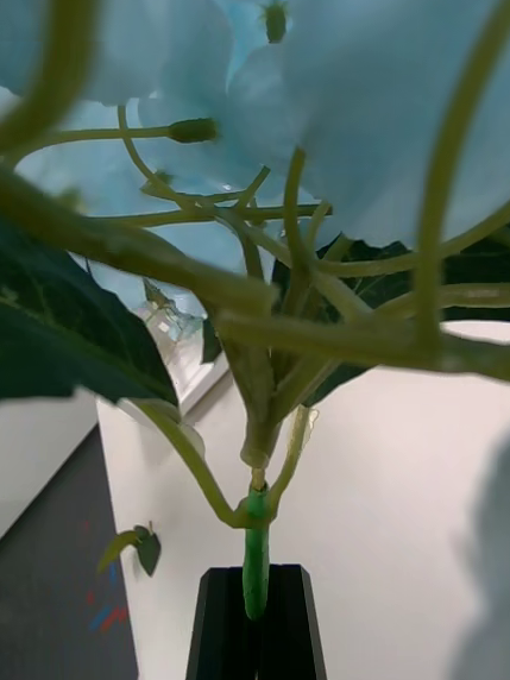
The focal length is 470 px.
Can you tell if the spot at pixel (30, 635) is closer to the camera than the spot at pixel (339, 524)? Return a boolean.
false
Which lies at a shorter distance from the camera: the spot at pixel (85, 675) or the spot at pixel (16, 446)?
the spot at pixel (85, 675)
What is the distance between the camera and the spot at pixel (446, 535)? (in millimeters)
approx. 391 mm
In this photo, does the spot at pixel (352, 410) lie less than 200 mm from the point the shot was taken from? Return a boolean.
false
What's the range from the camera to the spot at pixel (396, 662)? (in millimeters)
approx. 365 mm
